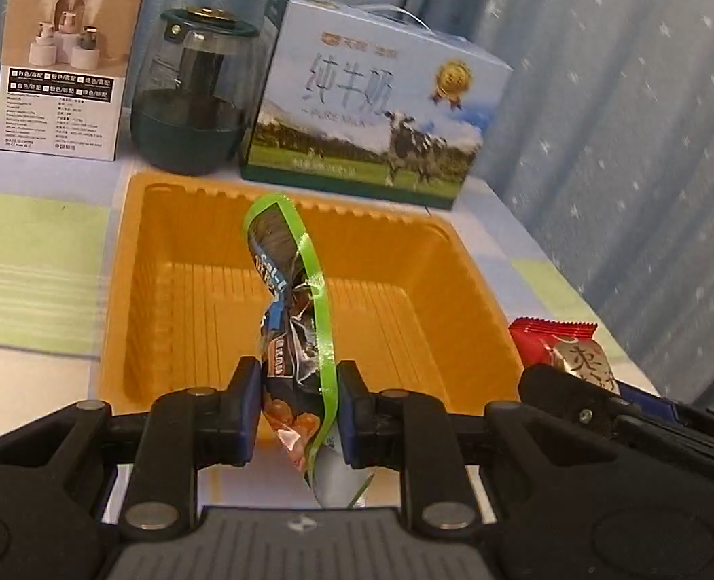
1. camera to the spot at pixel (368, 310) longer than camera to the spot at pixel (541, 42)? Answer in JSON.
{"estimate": false}
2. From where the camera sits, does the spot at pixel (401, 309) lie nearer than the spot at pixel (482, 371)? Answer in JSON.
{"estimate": false}
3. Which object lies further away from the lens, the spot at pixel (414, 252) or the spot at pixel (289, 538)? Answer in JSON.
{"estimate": "spot at pixel (414, 252)"}
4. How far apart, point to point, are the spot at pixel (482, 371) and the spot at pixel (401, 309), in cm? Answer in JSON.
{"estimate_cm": 10.4}
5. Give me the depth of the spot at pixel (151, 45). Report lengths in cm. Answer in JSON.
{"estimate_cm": 42.5}
